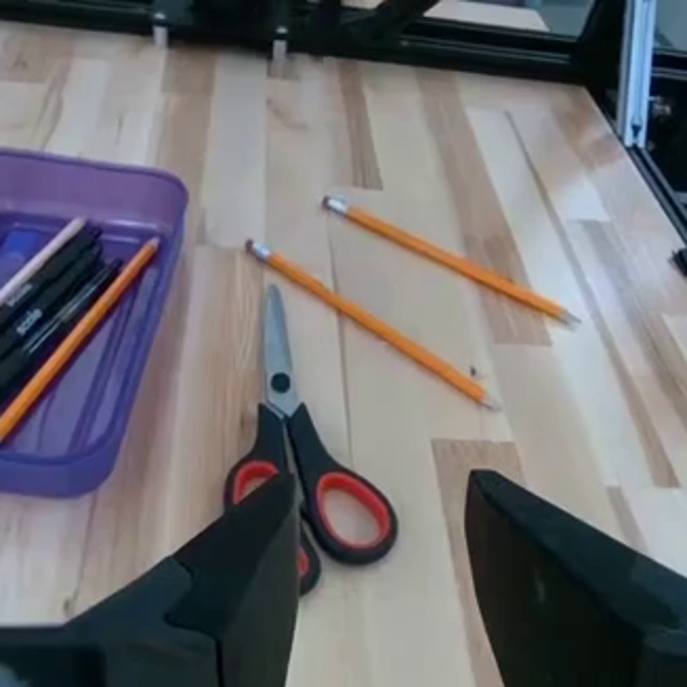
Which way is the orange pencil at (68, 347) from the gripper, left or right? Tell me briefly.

Left, no doubt.

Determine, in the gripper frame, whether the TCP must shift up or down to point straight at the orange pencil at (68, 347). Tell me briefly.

Move the gripper down.

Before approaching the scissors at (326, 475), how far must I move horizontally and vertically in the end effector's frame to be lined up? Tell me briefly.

It's 0.5 in left and 3.7 in down.

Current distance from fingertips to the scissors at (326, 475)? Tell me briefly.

It's 8.4 in.

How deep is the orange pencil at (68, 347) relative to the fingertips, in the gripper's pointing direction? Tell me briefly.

Approx. 9.4 in.

